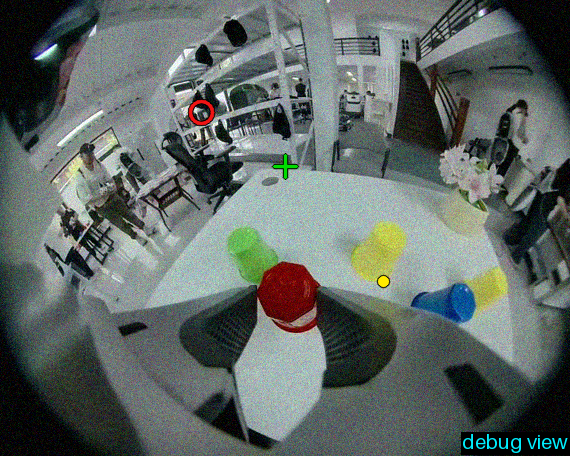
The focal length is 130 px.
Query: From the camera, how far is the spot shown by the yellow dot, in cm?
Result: approximately 17.8 centimeters
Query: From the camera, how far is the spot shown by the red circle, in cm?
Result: approximately 123.8 centimeters
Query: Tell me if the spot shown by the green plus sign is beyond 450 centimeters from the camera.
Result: no
